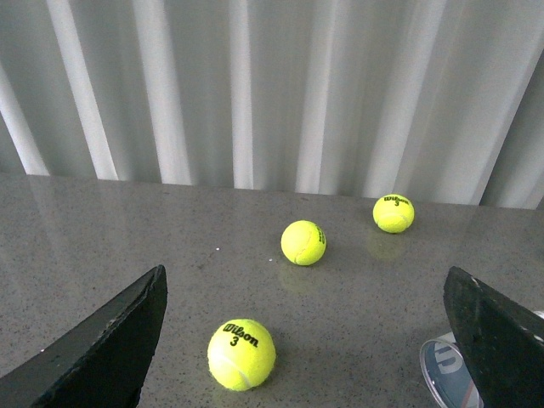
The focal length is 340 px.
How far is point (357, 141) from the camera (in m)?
0.67
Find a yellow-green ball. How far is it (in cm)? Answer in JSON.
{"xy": [240, 348], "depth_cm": 31.8}
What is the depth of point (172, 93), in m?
0.61
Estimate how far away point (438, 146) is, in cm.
66.2
